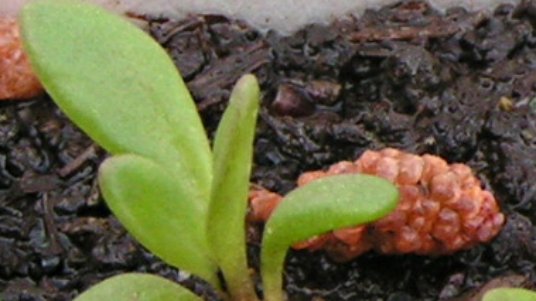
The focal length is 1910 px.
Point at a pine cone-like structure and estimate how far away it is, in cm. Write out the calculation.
Pixel: (417, 212)
Edges: (251, 209), (497, 207)
Size in the image = sqrt((497 - 251)**2 + (209 - 207)**2) = 246 px
Actual size ~ 1.7 cm
Depth = focal length * actual size / size in the image = 1910 * 1.7 / 246 = 13.2 cm
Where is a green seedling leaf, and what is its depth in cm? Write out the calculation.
Pixel: (232, 185)
Edges: (232, 293), (241, 78)
Size in the image = sqrt((241 - 232)**2 + (293 - 78)**2) = 215 px
Actual size ~ 1.3 cm
Depth = focal length * actual size / size in the image = 1910 * 1.3 / 215 = 11.5 cm
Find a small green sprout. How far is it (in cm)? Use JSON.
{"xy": [183, 202], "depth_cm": 11.3}
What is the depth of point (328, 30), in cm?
14.7
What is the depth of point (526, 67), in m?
0.146
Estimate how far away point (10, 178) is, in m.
0.139
